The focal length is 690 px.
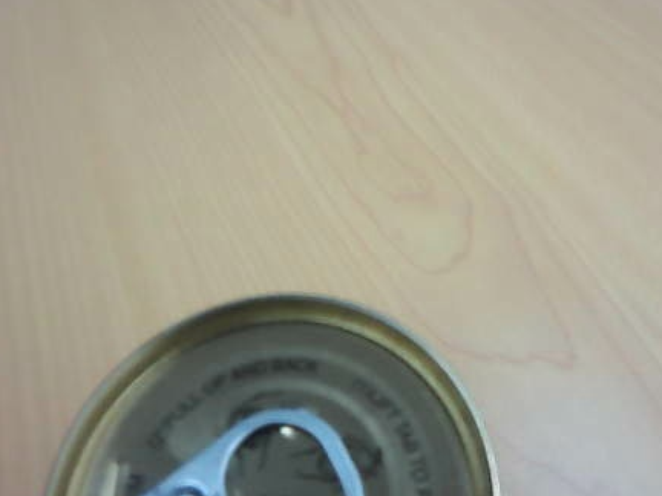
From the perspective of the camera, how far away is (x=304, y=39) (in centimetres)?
40.8

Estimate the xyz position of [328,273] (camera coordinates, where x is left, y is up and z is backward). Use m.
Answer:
(0.001, -0.010, -0.273)

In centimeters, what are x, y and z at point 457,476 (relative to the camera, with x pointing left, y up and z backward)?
(-1.6, -2.8, -8.6)

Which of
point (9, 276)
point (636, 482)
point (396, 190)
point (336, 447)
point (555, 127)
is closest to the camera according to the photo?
point (336, 447)

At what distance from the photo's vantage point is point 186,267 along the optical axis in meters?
0.275

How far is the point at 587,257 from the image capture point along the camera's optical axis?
28.0 cm

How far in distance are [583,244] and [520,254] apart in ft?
0.093

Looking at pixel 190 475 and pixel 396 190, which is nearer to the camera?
pixel 190 475

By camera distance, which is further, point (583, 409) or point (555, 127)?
point (555, 127)

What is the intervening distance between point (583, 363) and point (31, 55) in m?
0.325

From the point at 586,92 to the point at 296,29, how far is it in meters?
0.171

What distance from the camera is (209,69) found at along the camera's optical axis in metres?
0.381

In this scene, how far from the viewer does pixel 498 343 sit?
9.79 inches

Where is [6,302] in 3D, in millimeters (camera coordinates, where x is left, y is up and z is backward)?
(118, -20, -262)

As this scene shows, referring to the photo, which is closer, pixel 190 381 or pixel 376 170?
pixel 190 381

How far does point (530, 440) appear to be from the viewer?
0.221 metres

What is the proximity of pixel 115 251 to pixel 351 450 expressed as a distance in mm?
213

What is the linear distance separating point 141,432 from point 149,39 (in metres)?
0.349

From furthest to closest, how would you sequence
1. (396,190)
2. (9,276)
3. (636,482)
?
1. (396,190)
2. (9,276)
3. (636,482)

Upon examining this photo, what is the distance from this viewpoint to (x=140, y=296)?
0.868 ft

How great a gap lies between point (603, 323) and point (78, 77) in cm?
28.7

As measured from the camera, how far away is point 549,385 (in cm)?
23.6

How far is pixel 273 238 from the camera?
0.944 feet
